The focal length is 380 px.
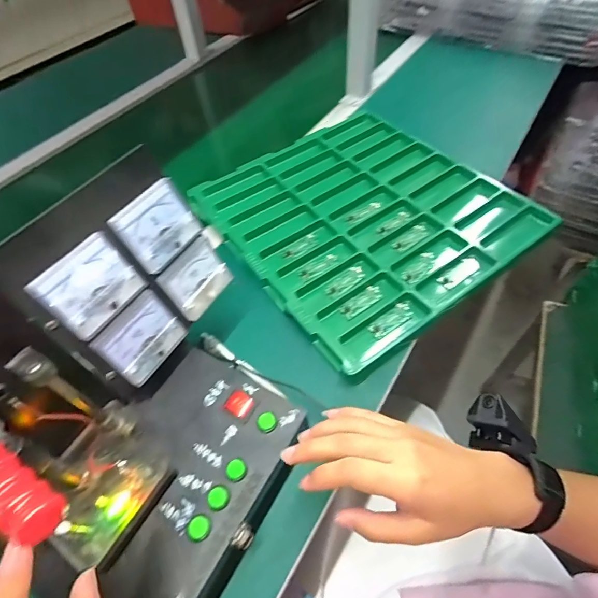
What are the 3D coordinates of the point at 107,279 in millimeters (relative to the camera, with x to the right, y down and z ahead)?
(-154, -16, 304)

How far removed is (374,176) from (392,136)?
0.11 metres

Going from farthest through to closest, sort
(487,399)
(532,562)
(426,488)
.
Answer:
(532,562) > (487,399) > (426,488)

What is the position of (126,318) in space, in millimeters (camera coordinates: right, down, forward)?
(-146, 17, 319)

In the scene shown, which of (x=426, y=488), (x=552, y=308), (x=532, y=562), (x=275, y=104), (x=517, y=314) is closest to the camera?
(x=426, y=488)

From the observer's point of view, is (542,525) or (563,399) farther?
(563,399)

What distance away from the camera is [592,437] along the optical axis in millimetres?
584

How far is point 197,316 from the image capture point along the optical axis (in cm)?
37.3

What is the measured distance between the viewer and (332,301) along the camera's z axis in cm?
46.0

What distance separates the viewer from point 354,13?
670 millimetres

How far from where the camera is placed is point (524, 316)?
114.8 centimetres

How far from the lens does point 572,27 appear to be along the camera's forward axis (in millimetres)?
773

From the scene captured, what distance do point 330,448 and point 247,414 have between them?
101mm

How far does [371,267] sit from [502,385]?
0.76 m

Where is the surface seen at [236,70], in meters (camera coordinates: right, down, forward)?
(-0.172, -0.622, 1.027)

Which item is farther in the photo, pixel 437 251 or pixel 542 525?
pixel 437 251

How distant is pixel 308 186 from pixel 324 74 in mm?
544

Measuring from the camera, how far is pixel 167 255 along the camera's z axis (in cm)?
33.3

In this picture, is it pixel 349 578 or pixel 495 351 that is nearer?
pixel 349 578

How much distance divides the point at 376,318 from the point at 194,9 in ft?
2.85

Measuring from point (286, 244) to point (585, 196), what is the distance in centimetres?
61.9

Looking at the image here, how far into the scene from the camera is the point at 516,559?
44.5cm

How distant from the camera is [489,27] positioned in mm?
925
